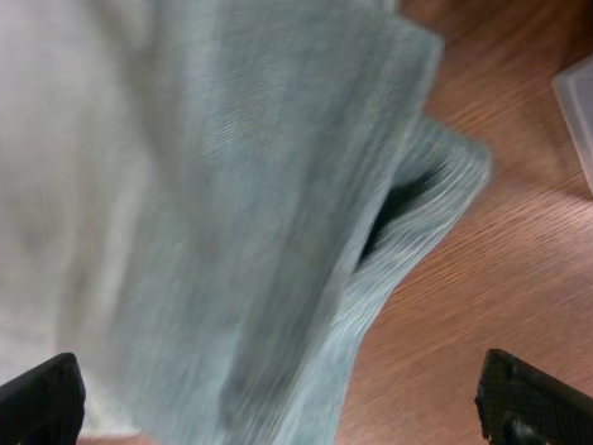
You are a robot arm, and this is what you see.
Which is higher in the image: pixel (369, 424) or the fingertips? the fingertips
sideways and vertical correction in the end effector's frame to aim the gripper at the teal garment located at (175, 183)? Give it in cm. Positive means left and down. 3.2, -3.0
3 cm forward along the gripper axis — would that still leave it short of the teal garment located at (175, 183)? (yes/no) yes
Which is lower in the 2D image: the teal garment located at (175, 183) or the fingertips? the fingertips
